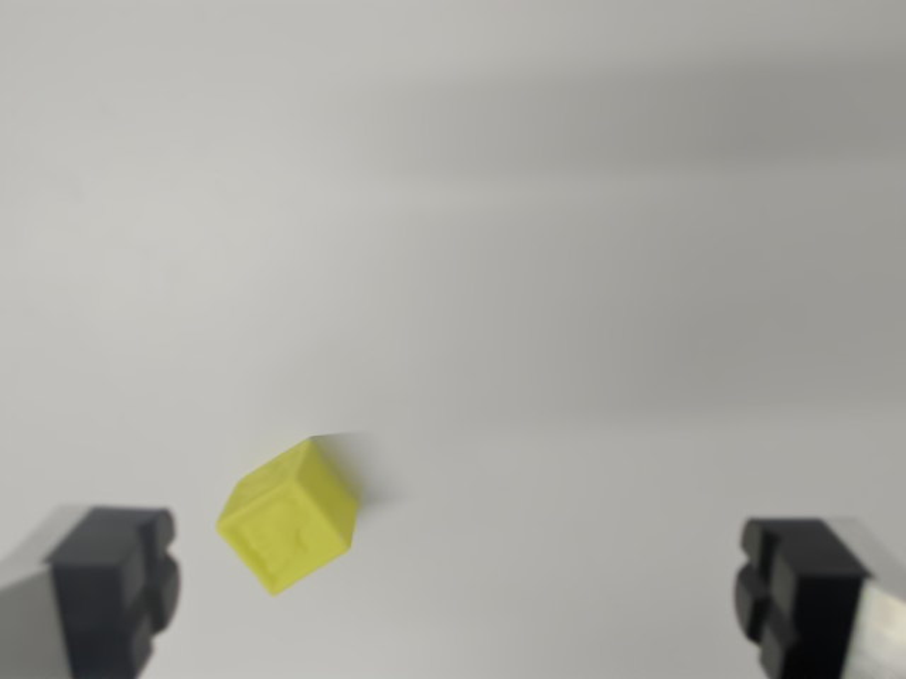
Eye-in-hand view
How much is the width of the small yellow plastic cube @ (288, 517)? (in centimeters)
7.8

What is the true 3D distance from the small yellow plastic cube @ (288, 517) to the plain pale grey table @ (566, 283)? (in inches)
8.1

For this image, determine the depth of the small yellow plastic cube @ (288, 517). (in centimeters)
39.9

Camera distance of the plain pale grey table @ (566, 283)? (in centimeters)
42.0

